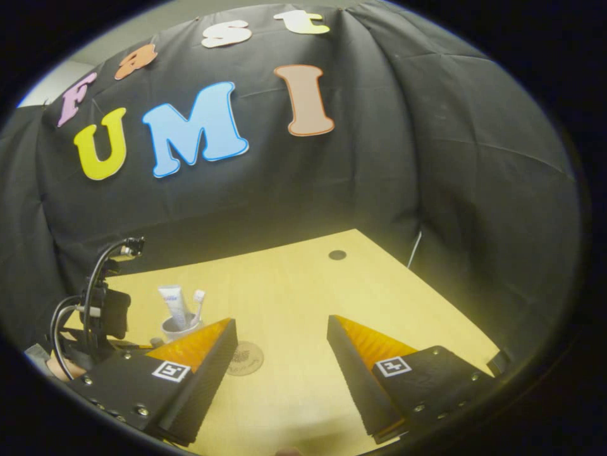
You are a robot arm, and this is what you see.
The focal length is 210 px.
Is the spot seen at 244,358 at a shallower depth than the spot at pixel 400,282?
yes

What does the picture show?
A fisheye view of a two-fingered gripper over a light wooden table holding a cup with a tube and a toothbrush, in front of a black cloth with colourful letters spelling "Fast UMI".

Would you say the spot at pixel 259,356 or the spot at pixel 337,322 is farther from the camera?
the spot at pixel 259,356

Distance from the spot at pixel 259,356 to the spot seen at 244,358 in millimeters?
29 mm

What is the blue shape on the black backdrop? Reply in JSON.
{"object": "letter M"}

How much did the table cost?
Can't tell from the photo.

